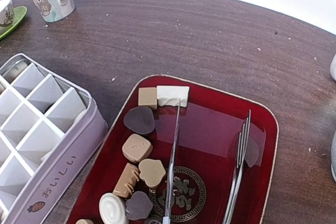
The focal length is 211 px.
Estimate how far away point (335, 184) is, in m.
0.19
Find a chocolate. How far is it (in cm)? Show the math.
Location: (137, 147)
Edges: (128, 160), (144, 138)
Apparent span = sqrt((144 - 128)^2 + (160 - 138)^2) = 27 px
Physical span ≈ 2.7 cm
Distance from the camera = focal length * physical span / apparent span = 211 * 2.7 / 27 = 21.1 cm
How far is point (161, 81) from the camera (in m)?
0.24
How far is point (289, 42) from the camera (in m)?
0.30
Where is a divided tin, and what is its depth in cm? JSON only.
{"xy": [35, 133], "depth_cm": 18.1}
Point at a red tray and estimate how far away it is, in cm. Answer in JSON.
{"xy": [215, 133], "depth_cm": 22.6}
